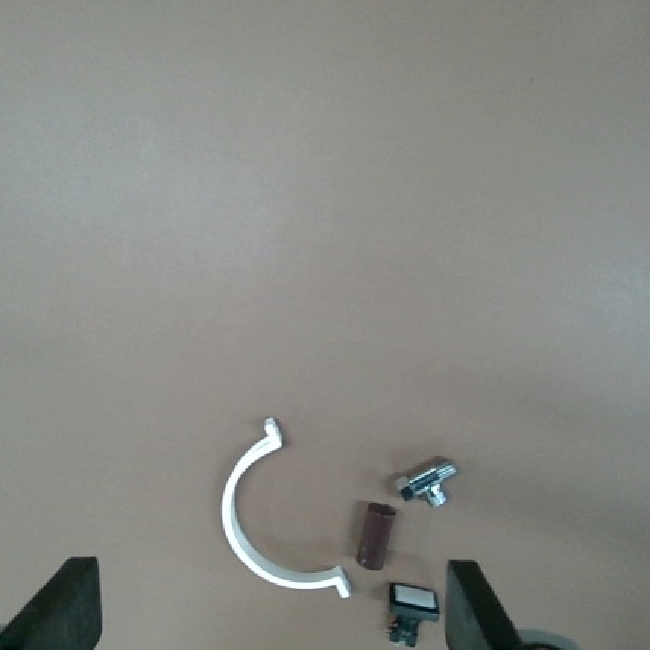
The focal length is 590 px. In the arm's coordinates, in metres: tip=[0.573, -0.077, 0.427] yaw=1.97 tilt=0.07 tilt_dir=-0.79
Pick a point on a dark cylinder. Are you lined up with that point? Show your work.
Dark cylinder: pixel (381, 515)
Going straight down, the gripper lands at: (326, 384)
Gap right in the image: about 0.053 m
Gap up in the image: about -0.129 m
Image right, in the arm's axes = (cos(yaw), sin(yaw)) = (cos(1.97), sin(1.97)) = (-0.389, 0.921)
Image up, in the arm's axes = (-sin(yaw), cos(yaw)) = (-0.921, -0.389)
Move = gap right * image right + gap up * image up = 0.053 * (-0.389, 0.921) + (-0.129) * (-0.921, -0.389) = (0.098, 0.099) m
New position = tip + move = (0.573, -0.077) + (0.098, 0.099) = (0.671, 0.022) m
Distance to move = sqrt(0.098^2 + 0.099^2) = 0.139 m
Lined up (within 0.02 m)? 0.139 >= 0.02, so no
